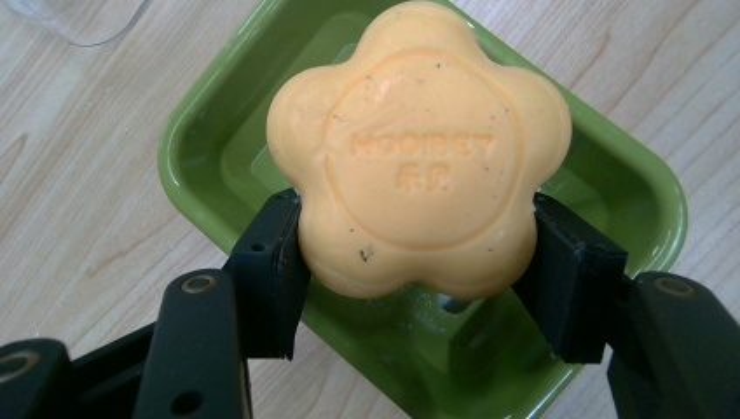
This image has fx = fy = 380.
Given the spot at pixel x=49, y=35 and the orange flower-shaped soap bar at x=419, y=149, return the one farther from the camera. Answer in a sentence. Between the orange flower-shaped soap bar at x=419, y=149 and the spot at pixel x=49, y=35, the one that lies farther from the camera is the spot at pixel x=49, y=35.
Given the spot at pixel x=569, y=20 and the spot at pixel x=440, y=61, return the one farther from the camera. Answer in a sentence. Between the spot at pixel x=440, y=61 and the spot at pixel x=569, y=20, the one that lies farther from the camera is the spot at pixel x=569, y=20.
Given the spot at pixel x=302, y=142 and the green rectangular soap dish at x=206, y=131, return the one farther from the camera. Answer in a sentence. Between the green rectangular soap dish at x=206, y=131 and the spot at pixel x=302, y=142, the one that lies farther from the camera is the green rectangular soap dish at x=206, y=131.
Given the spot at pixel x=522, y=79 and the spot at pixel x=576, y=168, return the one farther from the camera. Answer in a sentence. Between the spot at pixel x=576, y=168 and the spot at pixel x=522, y=79, the one that lies farther from the camera is the spot at pixel x=576, y=168.
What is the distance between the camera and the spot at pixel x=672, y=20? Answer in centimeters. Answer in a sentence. The spot at pixel x=672, y=20 sits 12.8 centimetres from the camera.
